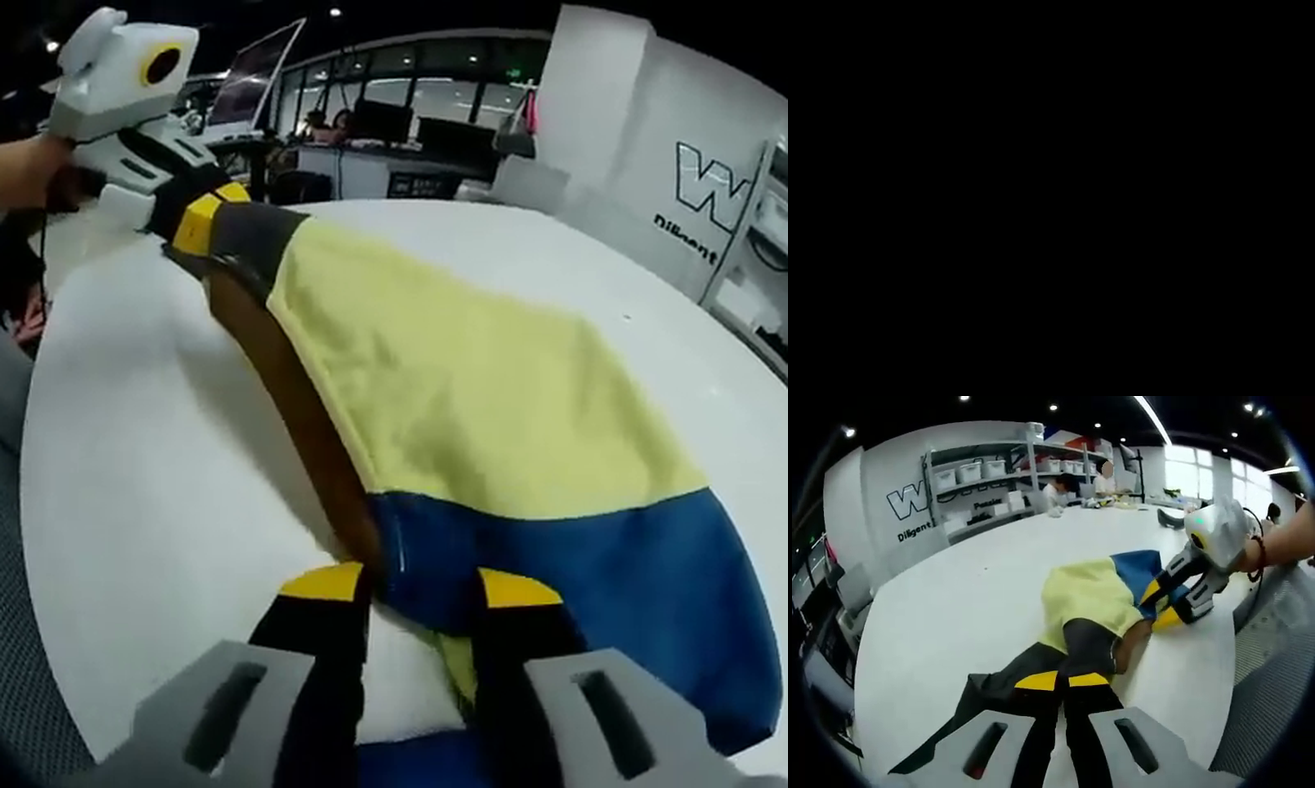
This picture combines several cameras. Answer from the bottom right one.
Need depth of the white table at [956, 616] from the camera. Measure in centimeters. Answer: 29.3 cm
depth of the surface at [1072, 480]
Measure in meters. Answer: 1.541 m
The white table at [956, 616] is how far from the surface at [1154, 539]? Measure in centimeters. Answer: 64.4 cm
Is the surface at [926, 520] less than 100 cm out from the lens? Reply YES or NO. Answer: NO
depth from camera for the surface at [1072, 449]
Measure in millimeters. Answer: 2517 mm
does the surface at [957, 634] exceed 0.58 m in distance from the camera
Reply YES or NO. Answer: NO
